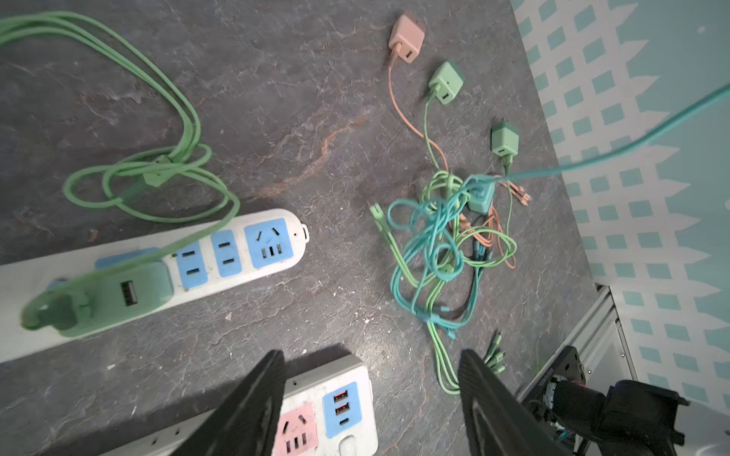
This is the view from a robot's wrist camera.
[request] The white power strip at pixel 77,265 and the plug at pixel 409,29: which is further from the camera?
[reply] the plug
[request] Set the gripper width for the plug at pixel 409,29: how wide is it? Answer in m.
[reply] 0.044 metres
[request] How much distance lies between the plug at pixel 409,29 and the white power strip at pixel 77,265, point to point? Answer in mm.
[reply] 398 millimetres
